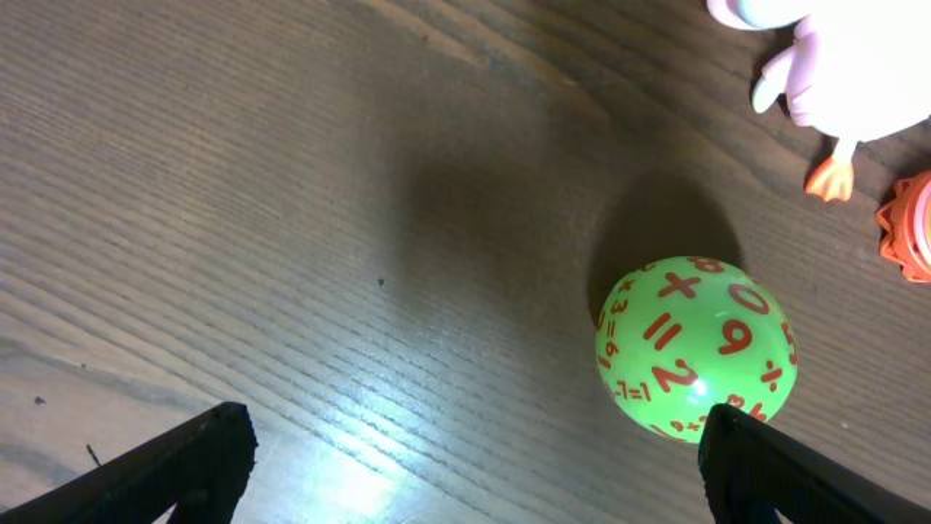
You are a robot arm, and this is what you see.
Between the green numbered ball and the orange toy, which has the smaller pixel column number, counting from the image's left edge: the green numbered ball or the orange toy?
The green numbered ball
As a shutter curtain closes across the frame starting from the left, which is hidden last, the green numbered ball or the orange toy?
The orange toy
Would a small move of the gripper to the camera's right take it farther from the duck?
No
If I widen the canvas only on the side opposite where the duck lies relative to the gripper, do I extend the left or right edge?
Left
